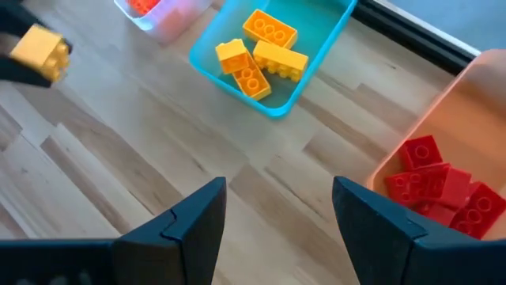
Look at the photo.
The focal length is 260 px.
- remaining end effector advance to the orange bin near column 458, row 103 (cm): 20.0
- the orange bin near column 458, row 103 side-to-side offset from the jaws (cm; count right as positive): 22.3
